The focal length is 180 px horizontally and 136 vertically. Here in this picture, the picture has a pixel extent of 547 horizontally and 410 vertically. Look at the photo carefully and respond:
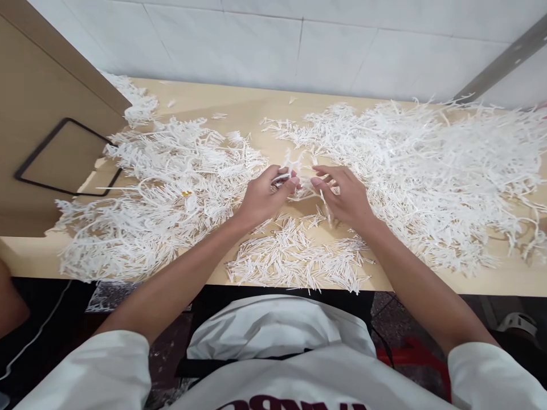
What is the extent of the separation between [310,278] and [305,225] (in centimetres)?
11.6

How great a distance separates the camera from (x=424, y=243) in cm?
30.8

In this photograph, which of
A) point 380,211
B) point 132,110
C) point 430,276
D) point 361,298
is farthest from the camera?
point 361,298

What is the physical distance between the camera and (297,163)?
0.261 meters

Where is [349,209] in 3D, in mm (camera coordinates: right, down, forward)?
(116, 8, 265)

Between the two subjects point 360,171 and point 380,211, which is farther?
point 360,171

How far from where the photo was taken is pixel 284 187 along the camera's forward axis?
27.2 centimetres

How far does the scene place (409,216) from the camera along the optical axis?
0.322 m

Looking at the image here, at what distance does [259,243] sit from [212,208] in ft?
0.379

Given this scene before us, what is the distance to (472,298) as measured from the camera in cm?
93.4

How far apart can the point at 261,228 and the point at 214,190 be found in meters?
0.130

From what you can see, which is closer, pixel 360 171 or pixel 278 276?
pixel 278 276

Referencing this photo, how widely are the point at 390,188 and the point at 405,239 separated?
130mm

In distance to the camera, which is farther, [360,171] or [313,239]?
[360,171]

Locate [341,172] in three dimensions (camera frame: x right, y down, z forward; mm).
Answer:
(104, -66, 264)

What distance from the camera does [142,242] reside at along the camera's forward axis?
322 millimetres

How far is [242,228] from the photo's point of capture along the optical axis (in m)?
0.263

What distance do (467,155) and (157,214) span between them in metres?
0.577

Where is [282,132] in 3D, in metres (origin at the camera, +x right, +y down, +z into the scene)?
(0.021, -0.219, 0.410)

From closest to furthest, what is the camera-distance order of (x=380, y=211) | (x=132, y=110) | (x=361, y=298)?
1. (x=380, y=211)
2. (x=132, y=110)
3. (x=361, y=298)

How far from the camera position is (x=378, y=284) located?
28.4 cm

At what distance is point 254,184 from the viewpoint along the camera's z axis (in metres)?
0.259

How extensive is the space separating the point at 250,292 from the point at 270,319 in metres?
0.205
